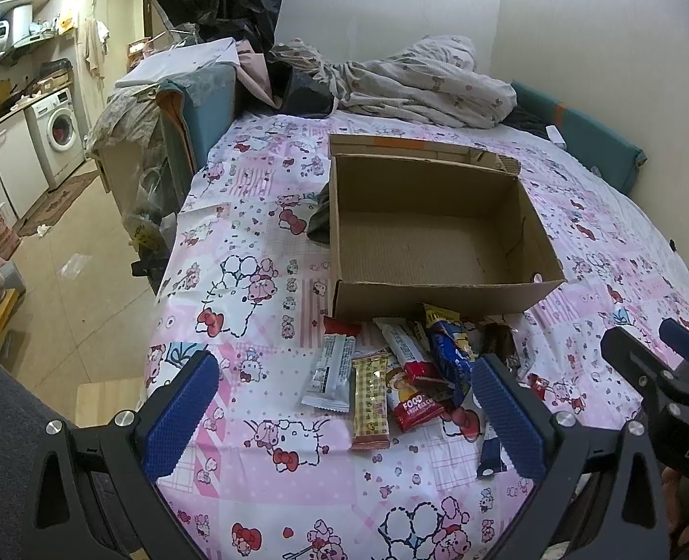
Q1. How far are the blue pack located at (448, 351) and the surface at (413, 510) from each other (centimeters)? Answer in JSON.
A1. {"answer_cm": 15.2}

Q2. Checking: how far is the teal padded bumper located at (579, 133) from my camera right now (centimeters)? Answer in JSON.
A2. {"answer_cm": 88.0}

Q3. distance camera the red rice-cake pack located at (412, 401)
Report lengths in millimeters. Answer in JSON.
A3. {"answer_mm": 250}

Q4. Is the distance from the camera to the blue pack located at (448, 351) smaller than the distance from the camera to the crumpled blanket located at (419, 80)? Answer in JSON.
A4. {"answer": true}

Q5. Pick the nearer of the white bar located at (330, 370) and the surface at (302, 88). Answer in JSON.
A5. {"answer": "white bar located at (330, 370)"}

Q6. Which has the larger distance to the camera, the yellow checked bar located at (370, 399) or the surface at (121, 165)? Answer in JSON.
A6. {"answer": "surface at (121, 165)"}

